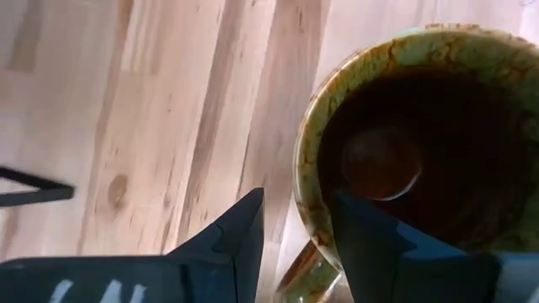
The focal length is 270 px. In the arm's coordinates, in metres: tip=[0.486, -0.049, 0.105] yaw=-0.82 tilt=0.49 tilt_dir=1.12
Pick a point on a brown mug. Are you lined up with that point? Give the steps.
Brown mug: at (421, 143)
Spot straight below the gripper: (300, 199)
Offset right in the image ≈ 0.072 m
Offset up in the image ≈ 0.031 m
Image right, in the arm's axes = (cos(yaw), sin(yaw)) = (cos(-0.82), sin(-0.82)) = (0.682, -0.731)
Image up, in the arm's axes = (-sin(yaw), cos(yaw)) = (0.731, 0.682)
Move = offset right × image right + offset up × image up = 0.072 × (0.682, -0.731) + 0.031 × (0.731, 0.682) = (0.072, -0.031) m
Goal = tip + move = (0.486, -0.049) + (0.072, -0.031) = (0.558, -0.080) m
Length of the move = √(0.072² + (-0.031)²) = 0.078 m
Lined up (within 0.02 m)? 0.078 ≥ 0.02, so no
